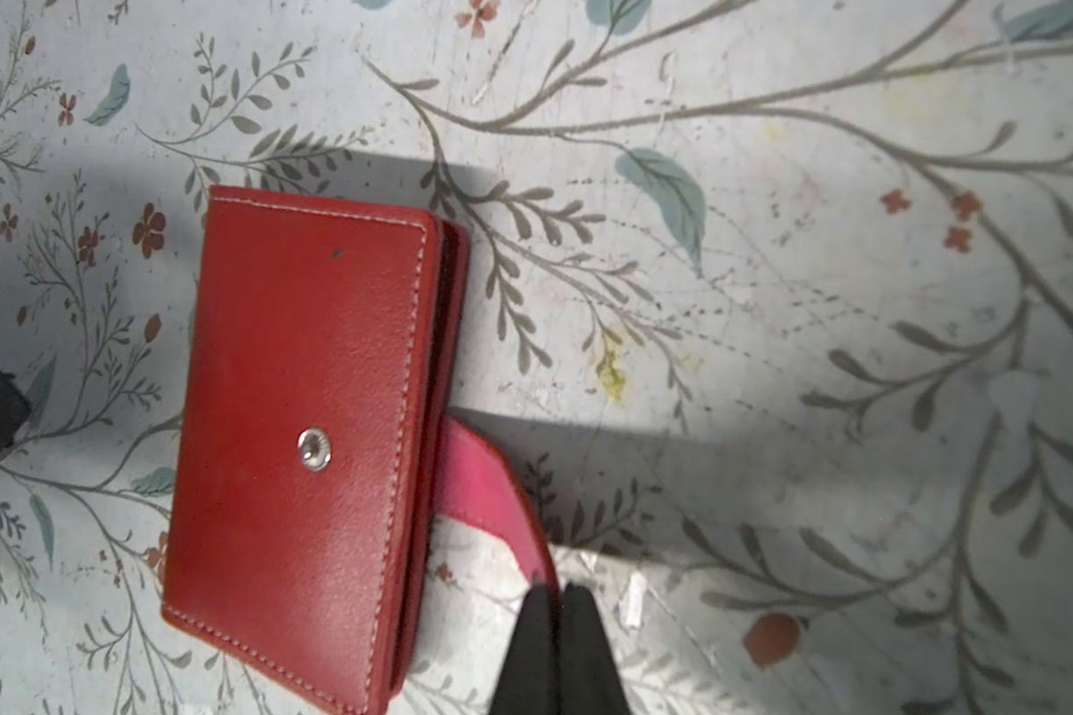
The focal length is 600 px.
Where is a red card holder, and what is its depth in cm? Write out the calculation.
Position in the image: (329, 299)
Edge pixels: (281, 682), (342, 201)
Apparent size = √((342 - 281)² + (682 - 201)²) = 485 px
Real size ≈ 10.2 cm
Depth = focal length · real size / apparent size = 600 · 10.2 / 485 = 12.6 cm
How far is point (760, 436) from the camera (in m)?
0.108
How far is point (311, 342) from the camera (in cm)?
13.4
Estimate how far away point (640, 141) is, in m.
0.120
